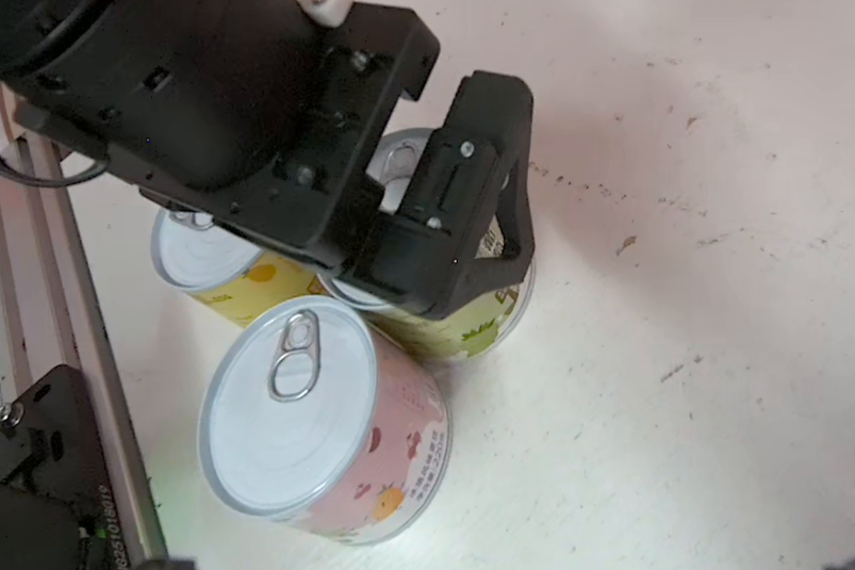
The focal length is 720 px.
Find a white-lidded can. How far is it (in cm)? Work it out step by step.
Position in the image: (324, 417)
Endpoints: (213, 380), (446, 458)
Size in the image = √((446 − 213)² + (458 − 380)²) = 246 px
True size ≈ 9.3 cm
Depth = focal length × true size / size in the image = 720 × 9.3 / 246 = 27.2 cm
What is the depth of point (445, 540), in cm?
27.6
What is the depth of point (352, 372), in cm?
25.3
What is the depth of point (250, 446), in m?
0.254
